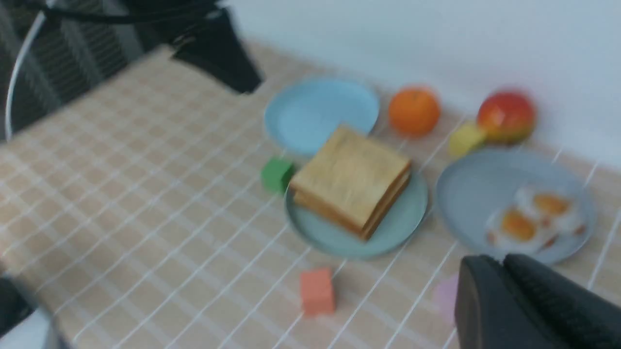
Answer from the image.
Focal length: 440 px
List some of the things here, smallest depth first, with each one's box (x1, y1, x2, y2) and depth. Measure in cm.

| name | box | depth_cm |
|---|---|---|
| pink object | [433, 274, 458, 325] | 45.8 |
| orange block | [300, 268, 336, 317] | 47.1 |
| fried egg | [487, 206, 557, 254] | 53.2 |
| fried egg | [515, 186, 586, 235] | 53.9 |
| sandwich bread | [290, 126, 411, 240] | 56.1 |
| light green plate | [285, 171, 428, 259] | 57.4 |
| red apple | [477, 91, 537, 144] | 59.5 |
| gray plate | [435, 150, 596, 264] | 59.5 |
| green block | [261, 158, 294, 194] | 60.4 |
| yellow block | [449, 122, 486, 159] | 61.2 |
| orange fruit | [389, 87, 441, 137] | 63.9 |
| light blue plate | [265, 78, 380, 157] | 72.7 |

